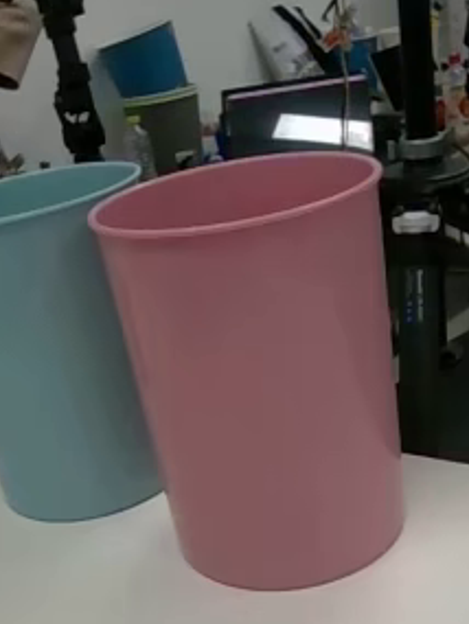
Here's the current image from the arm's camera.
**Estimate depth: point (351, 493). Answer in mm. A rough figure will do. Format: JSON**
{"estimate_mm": 473}

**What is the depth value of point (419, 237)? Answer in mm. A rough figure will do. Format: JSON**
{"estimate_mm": 783}

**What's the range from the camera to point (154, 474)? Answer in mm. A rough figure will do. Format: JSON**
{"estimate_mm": 604}

